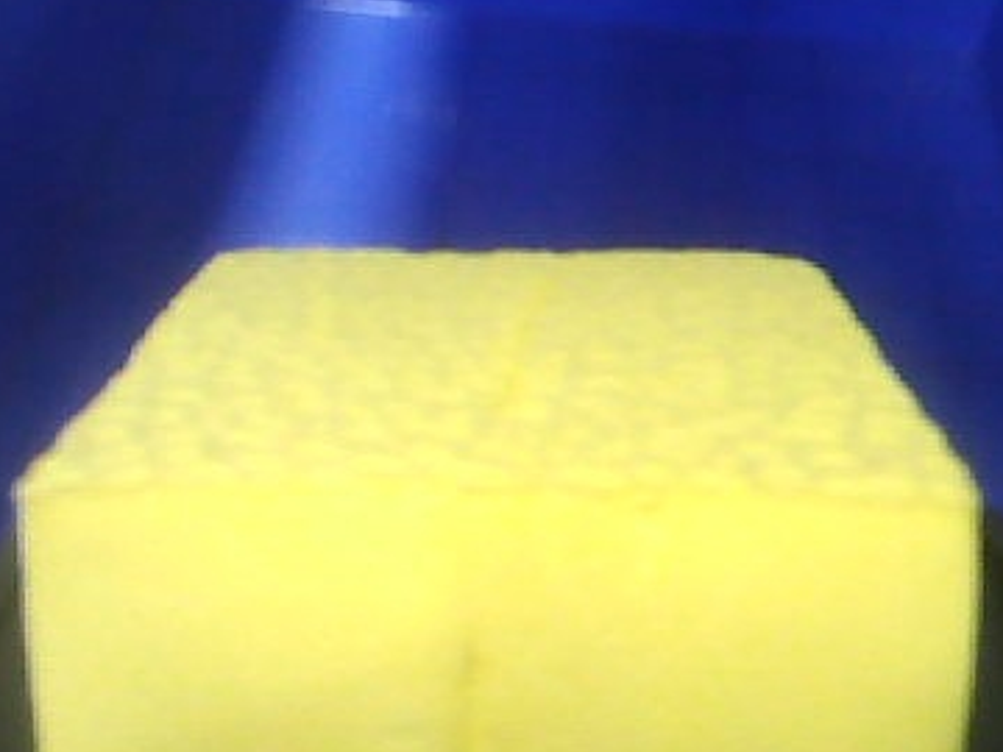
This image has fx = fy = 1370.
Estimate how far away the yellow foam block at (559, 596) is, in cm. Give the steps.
Actual size ~ 5.6 cm
Endpoints: (20, 596), (979, 596)
Size in the image = 979 - 20 = 959 px
Depth = focal length * actual size / size in the image = 1370 * 5.6 / 959 = 8.0 cm
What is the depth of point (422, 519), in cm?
7.8
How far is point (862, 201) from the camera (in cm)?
47.1
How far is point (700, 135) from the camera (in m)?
0.49
